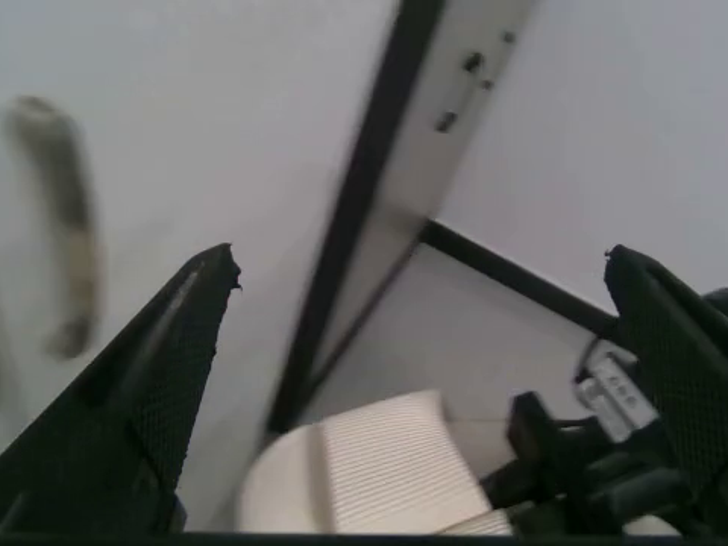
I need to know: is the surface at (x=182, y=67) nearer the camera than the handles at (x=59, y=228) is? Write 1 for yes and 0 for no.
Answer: 0
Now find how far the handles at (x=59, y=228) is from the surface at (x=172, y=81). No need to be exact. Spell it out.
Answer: eighty-eight millimetres
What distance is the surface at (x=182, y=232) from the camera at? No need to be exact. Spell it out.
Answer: two hundred eighty millimetres
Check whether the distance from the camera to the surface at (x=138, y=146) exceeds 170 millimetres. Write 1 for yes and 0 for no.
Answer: 1
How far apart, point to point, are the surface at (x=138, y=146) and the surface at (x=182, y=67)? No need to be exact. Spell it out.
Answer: forty-six millimetres
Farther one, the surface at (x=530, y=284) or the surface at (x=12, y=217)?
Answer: the surface at (x=530, y=284)
